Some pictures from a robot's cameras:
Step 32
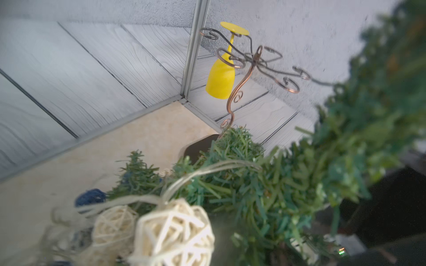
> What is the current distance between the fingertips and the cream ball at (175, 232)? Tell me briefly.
Something like 4.1 cm.
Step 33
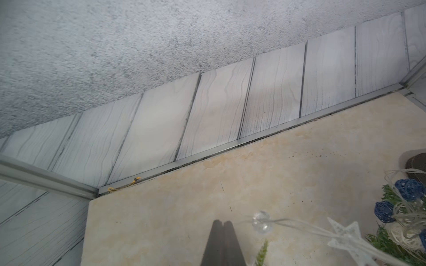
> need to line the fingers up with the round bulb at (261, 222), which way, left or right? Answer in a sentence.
The answer is right.
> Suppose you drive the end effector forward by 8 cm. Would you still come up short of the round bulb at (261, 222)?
Yes
